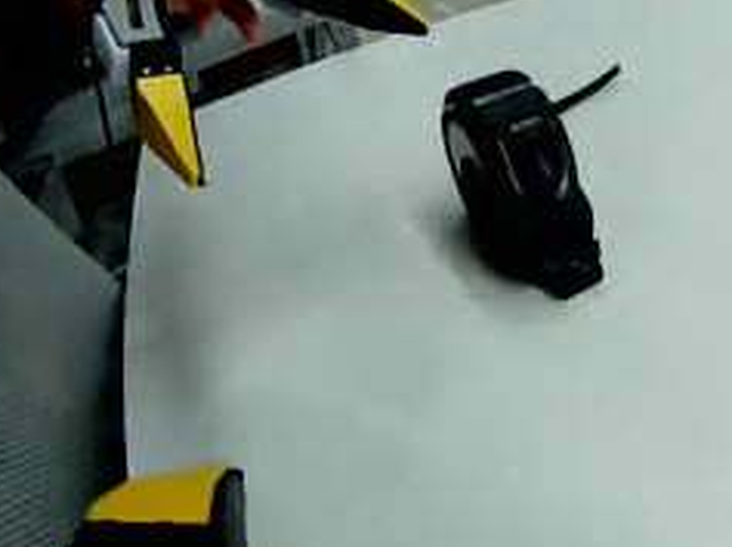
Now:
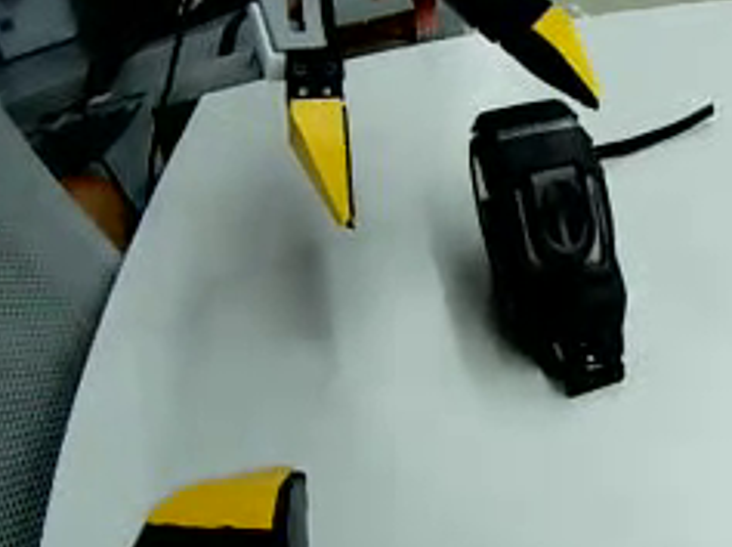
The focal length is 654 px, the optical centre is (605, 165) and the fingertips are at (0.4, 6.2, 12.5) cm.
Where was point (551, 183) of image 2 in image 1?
[527, 129]
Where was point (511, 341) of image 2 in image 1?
[500, 271]
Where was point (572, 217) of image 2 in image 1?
[548, 154]
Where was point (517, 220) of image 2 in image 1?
[502, 165]
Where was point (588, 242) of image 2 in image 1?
[559, 175]
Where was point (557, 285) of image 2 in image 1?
[539, 213]
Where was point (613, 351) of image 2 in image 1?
[593, 256]
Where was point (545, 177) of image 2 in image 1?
[520, 126]
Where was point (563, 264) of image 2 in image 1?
[544, 192]
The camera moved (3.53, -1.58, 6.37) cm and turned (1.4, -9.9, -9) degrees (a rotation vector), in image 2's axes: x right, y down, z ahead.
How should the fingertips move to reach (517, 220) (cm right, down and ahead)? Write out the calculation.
In image 1: (502, 165)
Lens distortion: small
With the camera's turn undone = (502, 165) rotated by (-1.4, 9.9, 9) degrees = (615, 174)
Disparity in x = 615 - 517 = 98 px
Pixels from centre = 615 - 605 = 10 px
Depth = (focal length * move right - pixels from centre * move ahead) / disparity = (654 * 3.53 - 10 * 6.37) / 98 = (2308.62 - 63.7) / 98 = 2244.92 / 98 = 22.9 cm
Right of the camera = (x - centre x) * depth / focal length = (517 - 605) * 22.9 / 654 = -3.1 cm
Down from the camera = (y - centre y) * depth / focal length = (220 - 165) * 22.9 / 654 = 1.9 cm
From the fingertips = (right, down, depth) - fingertips = (-3.1, 1.9, 22.9) - (0.4, 6.2, 12.5) = (-3.5, -4.3, 10.4) cm
Is that point where the fingertips would close? no
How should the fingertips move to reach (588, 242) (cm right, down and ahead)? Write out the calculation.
In image 1: (559, 175)
Lens distortion: small
With the camera's turn undone = (559, 175) rotated by (-1.4, 9.9, 9) degrees = (670, 193)
Disparity in x = 670 - 588 = 82 px
Pixels from centre = 670 - 605 = 65 px
Depth = (focal length * move right - pixels from centre * move ahead) / disparity = (654 * 3.53 - 65 * 6.37) / 82 = (2308.62 - 414.05) / 82 = 1894.57 / 82 = 23.1 cm
Right of the camera = (x - centre x) * depth / focal length = (588 - 605) * 23.1 / 654 = -0.6 cm
Down from the camera = (y - centre y) * depth / focal length = (242 - 165) * 23.1 / 654 = 2.7 cm
From the fingertips = (right, down, depth) - fingertips = (-0.6, 2.7, 23.1) - (0.4, 6.2, 12.5) = (-1.0, -3.5, 10.6) cm
Is that point where the fingertips would close? no
